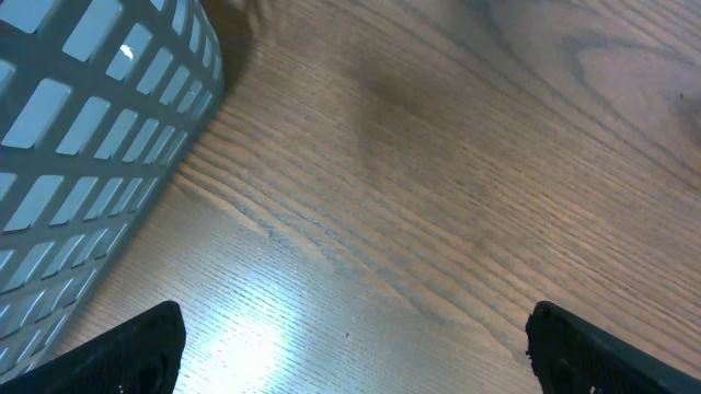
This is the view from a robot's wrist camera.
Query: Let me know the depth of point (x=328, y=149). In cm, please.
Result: Approx. 29.1cm
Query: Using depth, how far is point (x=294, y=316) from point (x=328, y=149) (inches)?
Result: Approx. 5.5in
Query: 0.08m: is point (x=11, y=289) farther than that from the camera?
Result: Yep
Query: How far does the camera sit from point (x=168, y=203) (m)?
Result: Approx. 0.288m
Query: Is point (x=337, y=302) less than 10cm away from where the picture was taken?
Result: Nope
